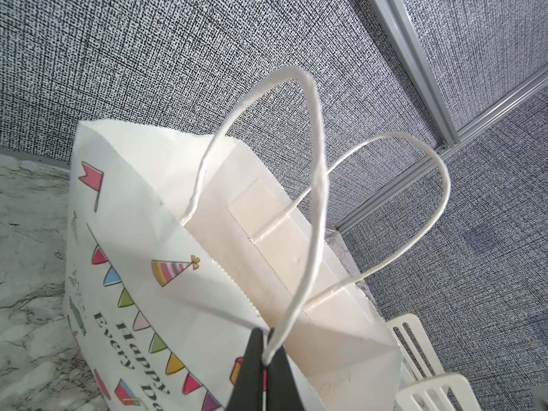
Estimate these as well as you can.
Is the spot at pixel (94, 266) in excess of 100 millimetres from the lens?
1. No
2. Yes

2. Yes

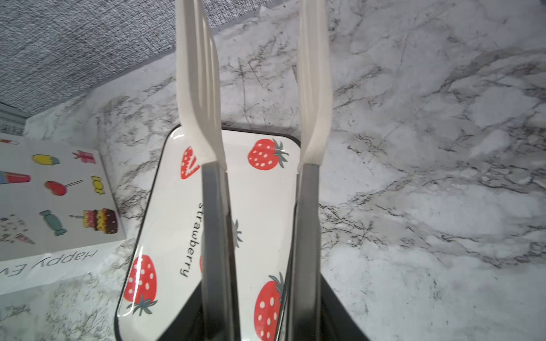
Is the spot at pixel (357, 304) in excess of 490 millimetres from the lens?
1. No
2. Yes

1. No

